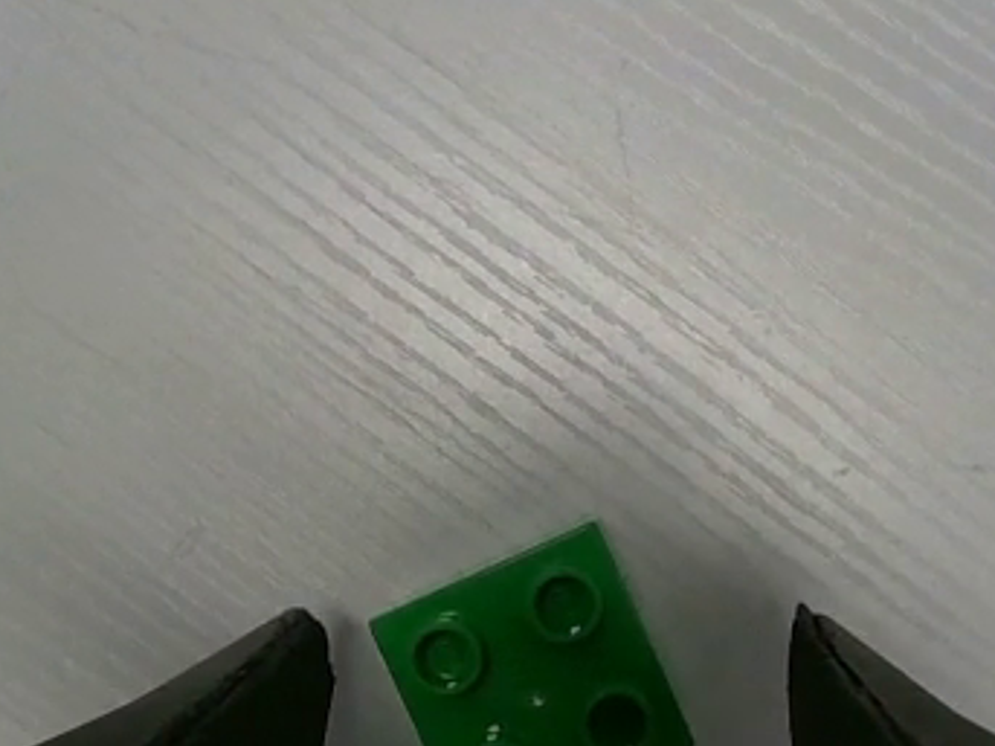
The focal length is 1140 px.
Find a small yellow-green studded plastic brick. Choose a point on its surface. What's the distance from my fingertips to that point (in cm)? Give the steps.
Where the fingertips would meet: pixel (556, 640), depth ≈ 14.9 cm
Small yellow-green studded plastic brick: pixel (529, 677), depth ≈ 14.0 cm
Forward = object depth − fingertip depth = 14.0 − 14.9 = -0.9 cm
Right of the fingertips ≈ -0.3 cm
Down from the fingertips ≈ 0.4 cm
Straight-line distance = √(forward² + right² + down²) = √((-0.9)² + (-0.3)² + 0.4²) = 1.0 cm
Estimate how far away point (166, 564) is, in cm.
15.9
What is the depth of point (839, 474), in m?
0.160
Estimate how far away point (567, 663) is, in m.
0.140
